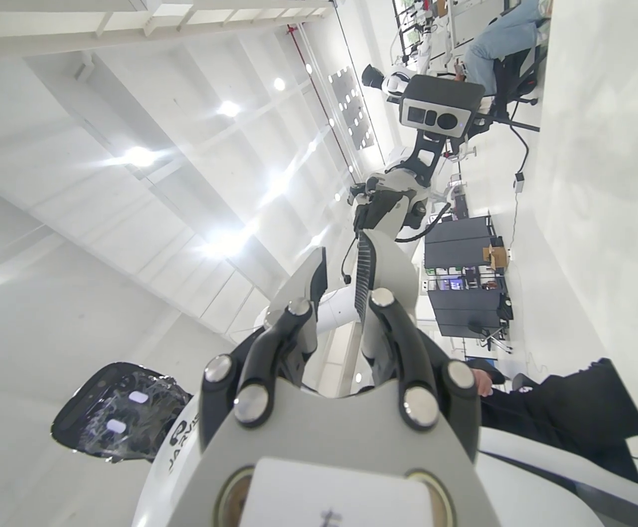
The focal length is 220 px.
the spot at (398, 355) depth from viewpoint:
0.070 m
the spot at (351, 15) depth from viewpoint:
5.379 m
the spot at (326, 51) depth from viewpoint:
6.039 m
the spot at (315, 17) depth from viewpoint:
5.823 m
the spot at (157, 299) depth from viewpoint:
3.958 m
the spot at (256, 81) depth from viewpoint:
5.025 m
